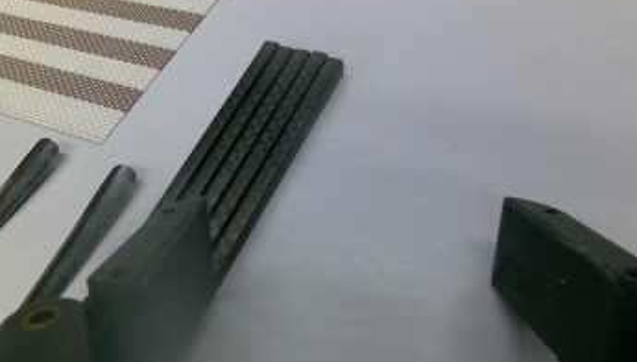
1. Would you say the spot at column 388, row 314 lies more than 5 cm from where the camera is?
Yes.
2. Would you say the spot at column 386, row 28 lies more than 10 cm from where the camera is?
Yes.
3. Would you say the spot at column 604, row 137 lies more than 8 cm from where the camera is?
Yes.
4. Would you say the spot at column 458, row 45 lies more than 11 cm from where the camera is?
Yes.
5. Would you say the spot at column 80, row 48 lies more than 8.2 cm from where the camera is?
Yes.
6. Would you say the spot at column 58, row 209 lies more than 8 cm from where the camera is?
Yes.
